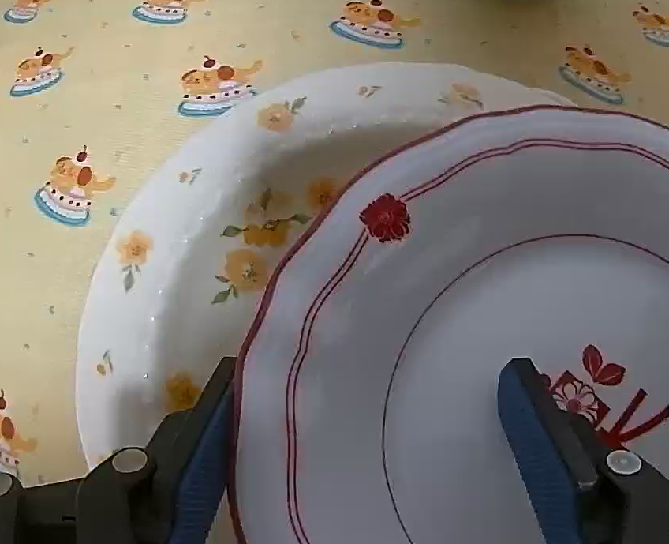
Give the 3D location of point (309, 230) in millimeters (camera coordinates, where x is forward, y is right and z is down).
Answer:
(117, -6, -10)

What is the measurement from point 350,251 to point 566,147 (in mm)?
68

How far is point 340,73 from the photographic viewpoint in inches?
6.12

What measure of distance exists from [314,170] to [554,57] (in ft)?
0.48

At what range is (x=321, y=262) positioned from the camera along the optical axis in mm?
114

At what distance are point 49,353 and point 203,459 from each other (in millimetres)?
127

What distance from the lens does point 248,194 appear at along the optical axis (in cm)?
14.9

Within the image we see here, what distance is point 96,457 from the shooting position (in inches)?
4.77

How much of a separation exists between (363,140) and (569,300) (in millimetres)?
82

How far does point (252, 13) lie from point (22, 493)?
0.751 feet

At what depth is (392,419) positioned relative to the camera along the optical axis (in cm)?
12.1

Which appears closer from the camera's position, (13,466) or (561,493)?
(561,493)

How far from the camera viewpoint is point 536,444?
88 mm

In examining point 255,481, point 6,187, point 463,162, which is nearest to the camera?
point 255,481

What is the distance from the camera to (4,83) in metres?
0.22

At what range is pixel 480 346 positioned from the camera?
12.7 centimetres

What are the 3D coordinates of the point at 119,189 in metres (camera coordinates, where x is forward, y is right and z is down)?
(0.193, -0.094, -0.034)

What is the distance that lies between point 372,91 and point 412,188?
0.169ft

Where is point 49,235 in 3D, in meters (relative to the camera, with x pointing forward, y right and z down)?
(0.189, -0.127, -0.014)

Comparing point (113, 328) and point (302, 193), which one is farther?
point (302, 193)

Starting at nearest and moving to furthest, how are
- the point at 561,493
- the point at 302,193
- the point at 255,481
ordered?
the point at 561,493, the point at 255,481, the point at 302,193

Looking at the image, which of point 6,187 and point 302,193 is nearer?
point 302,193

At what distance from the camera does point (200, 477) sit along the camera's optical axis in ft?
0.28
